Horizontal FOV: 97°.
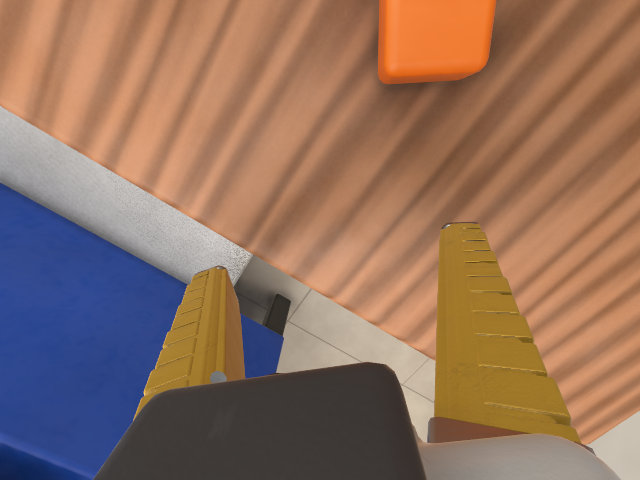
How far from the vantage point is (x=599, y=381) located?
0.765ft

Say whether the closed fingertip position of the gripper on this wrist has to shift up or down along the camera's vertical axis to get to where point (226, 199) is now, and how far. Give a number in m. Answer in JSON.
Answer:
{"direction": "up", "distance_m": 0.043}

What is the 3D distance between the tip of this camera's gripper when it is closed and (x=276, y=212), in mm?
57

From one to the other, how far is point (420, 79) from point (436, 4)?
3.1 centimetres

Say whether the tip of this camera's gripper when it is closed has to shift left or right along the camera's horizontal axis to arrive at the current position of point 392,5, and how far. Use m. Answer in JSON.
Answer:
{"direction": "right", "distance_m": 0.025}

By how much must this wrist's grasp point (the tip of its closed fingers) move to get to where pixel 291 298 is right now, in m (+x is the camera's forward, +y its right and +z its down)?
(0.977, -0.122, 0.219)

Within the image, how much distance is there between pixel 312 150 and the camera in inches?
7.08

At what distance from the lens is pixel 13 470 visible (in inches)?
17.15

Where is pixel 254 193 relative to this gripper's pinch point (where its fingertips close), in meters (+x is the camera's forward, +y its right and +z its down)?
(0.022, -0.052, -0.047)

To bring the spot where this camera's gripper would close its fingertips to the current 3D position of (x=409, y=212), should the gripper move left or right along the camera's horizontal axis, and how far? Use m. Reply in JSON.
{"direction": "right", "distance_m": 0.052}

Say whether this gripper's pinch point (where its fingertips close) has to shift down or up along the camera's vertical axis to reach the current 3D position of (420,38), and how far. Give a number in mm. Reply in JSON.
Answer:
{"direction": "up", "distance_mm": 109}

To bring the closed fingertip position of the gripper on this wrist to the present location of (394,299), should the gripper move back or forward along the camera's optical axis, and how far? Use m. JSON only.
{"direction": "forward", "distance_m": 0.046}

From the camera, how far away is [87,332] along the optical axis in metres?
0.60

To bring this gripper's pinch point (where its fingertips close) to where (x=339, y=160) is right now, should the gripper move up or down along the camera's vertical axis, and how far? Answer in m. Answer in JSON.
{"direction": "up", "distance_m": 0.066}

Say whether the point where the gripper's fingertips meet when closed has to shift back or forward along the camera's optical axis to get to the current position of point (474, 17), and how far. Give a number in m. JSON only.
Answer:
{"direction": "back", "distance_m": 0.040}

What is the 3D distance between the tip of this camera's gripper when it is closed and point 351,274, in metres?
0.04

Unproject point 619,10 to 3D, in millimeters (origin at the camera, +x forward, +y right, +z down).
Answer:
(149, 157, -120)

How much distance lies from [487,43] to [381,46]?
0.05 meters

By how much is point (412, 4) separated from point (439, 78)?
0.04 meters

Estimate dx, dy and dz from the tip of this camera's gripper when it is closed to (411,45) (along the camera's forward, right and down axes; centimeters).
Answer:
(-3.5, 3.5, -10.6)
